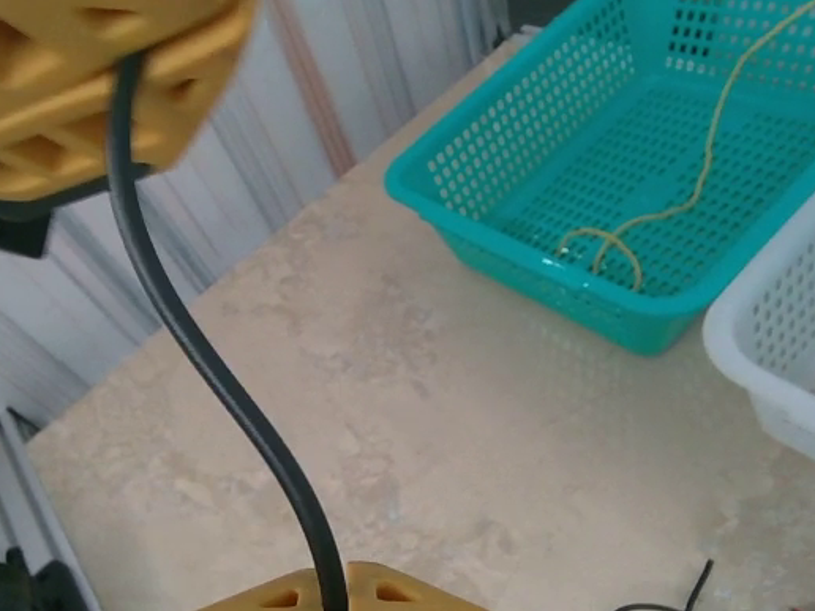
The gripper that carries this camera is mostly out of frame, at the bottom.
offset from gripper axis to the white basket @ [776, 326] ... right by 25 cm / down by 7 cm
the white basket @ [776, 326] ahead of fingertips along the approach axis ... 27 cm
